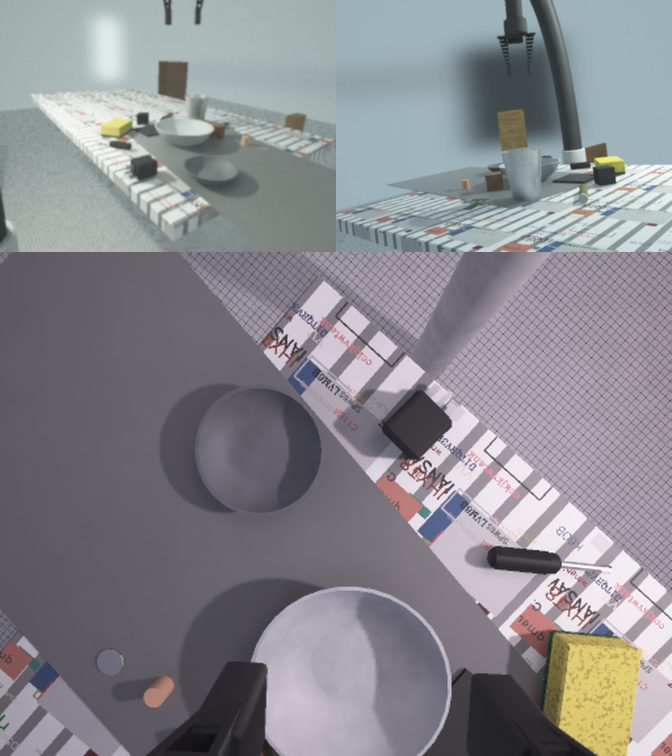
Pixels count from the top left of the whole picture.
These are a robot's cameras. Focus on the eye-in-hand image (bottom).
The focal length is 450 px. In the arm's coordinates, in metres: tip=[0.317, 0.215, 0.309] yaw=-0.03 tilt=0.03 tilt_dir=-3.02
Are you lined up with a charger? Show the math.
Charger: pixel (419, 423)
Going straight down, the gripper lands at: (356, 535)
Offset right in the image ~ 0.046 m
Offset up in the image ~ 0.098 m
Image right, in the arm's axes = (cos(yaw), sin(yaw)) = (cos(-0.03), sin(-0.03)) = (1.000, -0.030)
Image up, in the arm's axes = (-sin(yaw), cos(yaw)) = (0.030, 1.000)
Move = offset right * image right + offset up * image up = 0.046 * (1.000, -0.030) + 0.098 * (0.030, 1.000) = (0.049, 0.097) m
Target = tip + move = (0.317, 0.215) + (0.049, 0.097) = (0.366, 0.312) m
Length of the move = sqrt(0.049**2 + 0.097**2) = 0.109 m
Lined up (within 0.02 m)? 0.109 >= 0.02, so no
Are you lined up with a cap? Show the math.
Cap: pixel (159, 692)
Going straight down, the gripper lands at: (356, 535)
Offset right in the image ~ -0.166 m
Offset up in the image ~ -0.145 m
Image right, in the arm's axes = (cos(yaw), sin(yaw)) = (cos(-0.03), sin(-0.03)) = (1.000, -0.030)
Image up, in the arm's axes = (-sin(yaw), cos(yaw)) = (0.030, 1.000)
Move = offset right * image right + offset up * image up = -0.166 * (1.000, -0.030) + (-0.145) * (0.030, 1.000) = (-0.170, -0.140) m
Target = tip + move = (0.317, 0.215) + (-0.170, -0.140) = (0.147, 0.075) m
Length of the move = sqrt((-0.170)**2 + (-0.140)**2) = 0.220 m
Lined up (within 0.02 m)? 0.220 >= 0.02, so no
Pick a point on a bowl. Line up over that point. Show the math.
Bowl: pixel (260, 451)
Going straight down, the gripper lands at: (356, 535)
Offset right in the image ~ -0.088 m
Offset up in the image ~ 0.071 m
Image right, in the arm's axes = (cos(yaw), sin(yaw)) = (cos(-0.03), sin(-0.03)) = (1.000, -0.030)
Image up, in the arm's axes = (-sin(yaw), cos(yaw)) = (0.030, 1.000)
Move = offset right * image right + offset up * image up = -0.088 * (1.000, -0.030) + 0.071 * (0.030, 1.000) = (-0.086, 0.074) m
Target = tip + move = (0.317, 0.215) + (-0.086, 0.074) = (0.231, 0.289) m
Length of the move = sqrt((-0.086)**2 + 0.074**2) = 0.113 m
Lined up already (within 0.02 m)? 0.113 >= 0.02, so no
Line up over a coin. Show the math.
Coin: pixel (110, 662)
Going straight down, the gripper lands at: (356, 535)
Offset right in the image ~ -0.221 m
Offset up in the image ~ -0.131 m
Image right, in the arm's axes = (cos(yaw), sin(yaw)) = (cos(-0.03), sin(-0.03)) = (1.000, -0.030)
Image up, in the arm's axes = (-sin(yaw), cos(yaw)) = (0.030, 1.000)
Move = offset right * image right + offset up * image up = -0.221 * (1.000, -0.030) + (-0.131) * (0.030, 1.000) = (-0.225, -0.124) m
Target = tip + move = (0.317, 0.215) + (-0.225, -0.124) = (0.092, 0.091) m
Length of the move = sqrt((-0.225)**2 + (-0.124)**2) = 0.257 m
Lined up already (within 0.02 m)? 0.257 >= 0.02, so no
